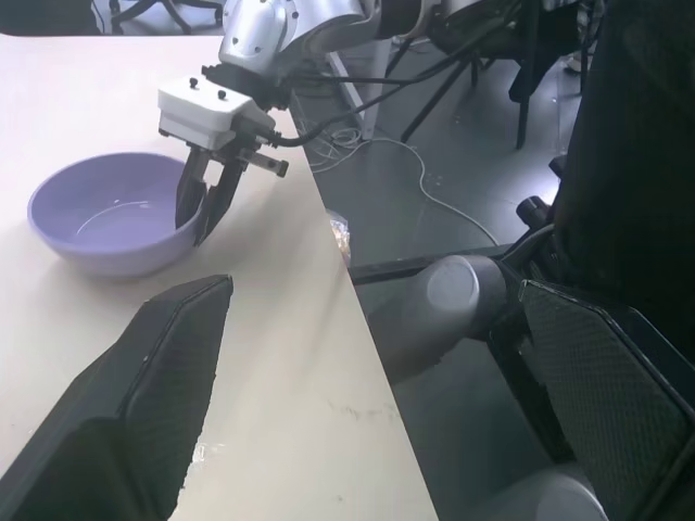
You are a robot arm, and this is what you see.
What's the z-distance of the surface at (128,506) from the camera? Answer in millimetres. 65 mm
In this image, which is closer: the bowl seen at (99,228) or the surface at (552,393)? The surface at (552,393)
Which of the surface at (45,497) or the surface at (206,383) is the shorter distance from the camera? The surface at (45,497)
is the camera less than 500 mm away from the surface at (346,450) Yep
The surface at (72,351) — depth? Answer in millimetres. 306 mm
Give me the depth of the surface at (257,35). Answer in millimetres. 299 mm
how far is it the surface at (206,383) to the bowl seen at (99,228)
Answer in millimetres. 341 mm
